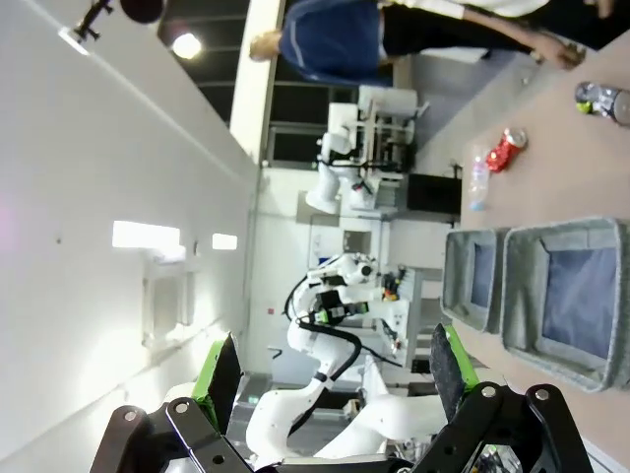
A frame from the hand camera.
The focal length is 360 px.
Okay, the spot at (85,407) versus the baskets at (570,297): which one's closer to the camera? the baskets at (570,297)
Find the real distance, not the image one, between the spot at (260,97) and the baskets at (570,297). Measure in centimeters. about 685.5 centimeters
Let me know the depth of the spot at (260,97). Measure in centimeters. about 651.2 centimeters
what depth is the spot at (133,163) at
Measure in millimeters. about 2356 millimeters
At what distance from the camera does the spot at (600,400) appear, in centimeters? about 36.5 centimeters
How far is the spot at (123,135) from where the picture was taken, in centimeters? about 217.5 centimeters
